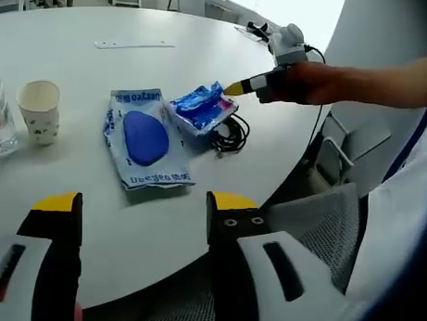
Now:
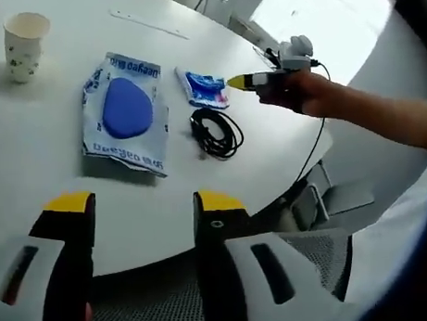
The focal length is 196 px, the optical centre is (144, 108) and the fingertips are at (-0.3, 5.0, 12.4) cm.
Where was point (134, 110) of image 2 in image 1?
[152, 137]
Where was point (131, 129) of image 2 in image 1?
[154, 154]
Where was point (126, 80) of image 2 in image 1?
[135, 111]
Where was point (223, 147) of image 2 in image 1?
[234, 142]
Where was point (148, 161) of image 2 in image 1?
[177, 176]
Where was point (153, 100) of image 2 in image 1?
[163, 122]
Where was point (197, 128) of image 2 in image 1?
[208, 133]
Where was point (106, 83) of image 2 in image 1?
[120, 121]
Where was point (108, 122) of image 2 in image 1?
[135, 155]
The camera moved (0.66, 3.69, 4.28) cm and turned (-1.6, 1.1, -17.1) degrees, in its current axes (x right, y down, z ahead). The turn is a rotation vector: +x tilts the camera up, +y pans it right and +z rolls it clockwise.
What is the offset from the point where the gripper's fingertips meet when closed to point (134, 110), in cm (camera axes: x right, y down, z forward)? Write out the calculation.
Match in image 1: (152, 137)
Lens distortion: small
Corrected for the turn = (152, 137) rotated by (1.6, -1.1, 17.1) degrees = (140, 132)
Shift in y = 132 - 110 = 22 px
Pixels from centre = 132 - 108 = 24 px
Depth = (focal length * move down - pixels from centre * move ahead) / shift = (196 * 3.69 - 24 * 4.28) / 22 = (723.24 - 102.72) / 22 = 620.52 / 22 = 28.2 cm
Right of the camera = (x - centre x) * depth / focal length = (134 - 144) * 28.2 / 196 = -1.4 cm
Down from the camera = (y - centre y) * depth / focal length = (110 - 108) * 28.2 / 196 = 0.3 cm
From the fingertips = (right, down, depth) - fingertips = (-1.4, 0.3, 28.2) - (-0.3, 5.0, 12.4) = (-1.1, -4.7, 15.8) cm
Between the fingers? no
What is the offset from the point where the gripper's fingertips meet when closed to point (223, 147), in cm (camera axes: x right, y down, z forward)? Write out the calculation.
Match in image 1: (234, 142)
Lens distortion: too large to triangulate
Depth ~ 31.7 cm
Right of the camera ~ 13.7 cm
Down from the camera ~ 6.9 cm
From the fingertips = (right, down, depth) - fingertips = (13.7, 6.9, 31.7) - (-0.3, 5.0, 12.4) = (14.0, 1.9, 19.3) cm
Between the fingers? no
